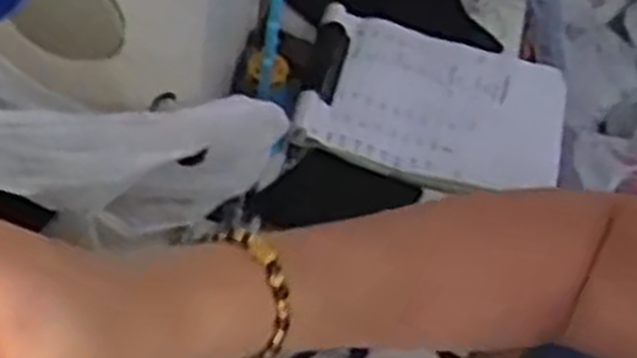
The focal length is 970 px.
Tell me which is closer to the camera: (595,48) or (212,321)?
(212,321)

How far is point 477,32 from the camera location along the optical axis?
0.57 metres

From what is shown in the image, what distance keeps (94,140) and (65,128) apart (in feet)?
0.04

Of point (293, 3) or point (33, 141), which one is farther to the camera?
point (293, 3)

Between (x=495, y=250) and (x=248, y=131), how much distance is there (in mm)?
120

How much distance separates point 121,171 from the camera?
15.30 inches

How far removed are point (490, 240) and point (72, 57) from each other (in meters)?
0.19

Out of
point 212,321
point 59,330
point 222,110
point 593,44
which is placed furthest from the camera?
point 593,44

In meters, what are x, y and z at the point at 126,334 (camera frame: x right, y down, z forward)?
(-0.058, 0.047, 0.292)

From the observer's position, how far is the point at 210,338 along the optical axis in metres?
0.33

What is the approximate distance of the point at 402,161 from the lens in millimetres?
523

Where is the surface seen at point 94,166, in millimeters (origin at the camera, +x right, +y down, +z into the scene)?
(-88, -5, 383)

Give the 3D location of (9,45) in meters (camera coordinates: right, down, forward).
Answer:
(-0.127, -0.054, 0.399)

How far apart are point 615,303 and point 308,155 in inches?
7.48

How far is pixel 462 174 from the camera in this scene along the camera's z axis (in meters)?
0.51

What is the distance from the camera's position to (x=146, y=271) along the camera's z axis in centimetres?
31.2

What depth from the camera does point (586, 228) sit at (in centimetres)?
40.8

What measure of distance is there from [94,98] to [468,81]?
0.23 metres

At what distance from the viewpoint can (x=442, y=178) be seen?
0.51 meters

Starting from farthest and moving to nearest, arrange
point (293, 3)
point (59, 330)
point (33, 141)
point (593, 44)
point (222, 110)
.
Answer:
1. point (593, 44)
2. point (293, 3)
3. point (222, 110)
4. point (33, 141)
5. point (59, 330)

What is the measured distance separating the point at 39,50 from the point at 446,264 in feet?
0.62

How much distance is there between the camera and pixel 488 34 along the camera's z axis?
22.64 inches

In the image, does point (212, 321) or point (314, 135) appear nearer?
point (212, 321)
